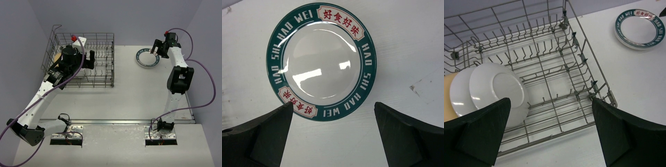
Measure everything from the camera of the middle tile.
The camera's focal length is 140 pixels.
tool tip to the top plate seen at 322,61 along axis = 12.6 cm.
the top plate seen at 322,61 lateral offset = Left by 2.0 cm.
